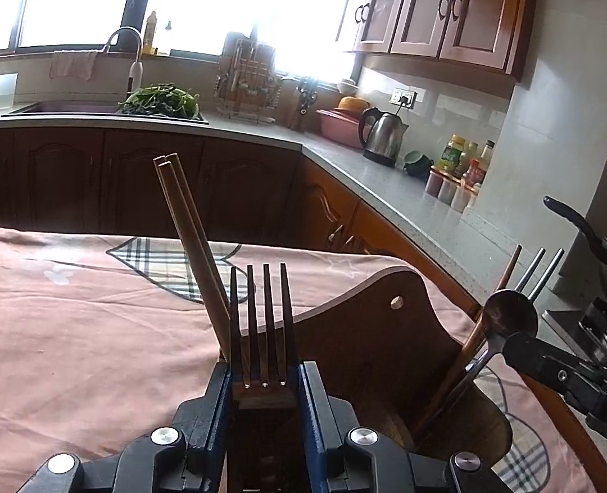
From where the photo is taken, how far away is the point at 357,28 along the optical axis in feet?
4.715

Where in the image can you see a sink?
(66, 109)

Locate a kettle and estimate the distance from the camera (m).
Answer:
[383, 135], 1.400 m

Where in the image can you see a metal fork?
(267,328)

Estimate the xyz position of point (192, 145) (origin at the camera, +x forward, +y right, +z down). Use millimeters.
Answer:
(1134, -377, -358)

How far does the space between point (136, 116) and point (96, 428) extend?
45.06 inches

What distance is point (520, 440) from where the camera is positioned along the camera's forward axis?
11.67 inches

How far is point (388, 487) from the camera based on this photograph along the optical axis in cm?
5.9

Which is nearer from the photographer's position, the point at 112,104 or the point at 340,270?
the point at 340,270

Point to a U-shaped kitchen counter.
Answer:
[392, 180]

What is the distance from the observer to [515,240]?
79.4 cm

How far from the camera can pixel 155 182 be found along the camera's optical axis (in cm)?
115.1

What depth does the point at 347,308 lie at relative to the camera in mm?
145

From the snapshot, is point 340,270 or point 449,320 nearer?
point 449,320

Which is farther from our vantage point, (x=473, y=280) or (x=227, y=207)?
(x=227, y=207)

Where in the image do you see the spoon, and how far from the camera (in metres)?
(510,315), 0.165 metres

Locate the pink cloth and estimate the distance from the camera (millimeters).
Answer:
(26,343), 233 millimeters

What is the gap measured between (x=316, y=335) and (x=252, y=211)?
1.214 m

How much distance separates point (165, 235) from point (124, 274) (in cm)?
94.9

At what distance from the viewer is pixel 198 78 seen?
149.4 centimetres

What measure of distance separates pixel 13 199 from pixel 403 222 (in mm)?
1297

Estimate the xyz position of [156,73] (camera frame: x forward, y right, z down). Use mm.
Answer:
(1402, -664, -843)

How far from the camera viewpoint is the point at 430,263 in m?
0.668
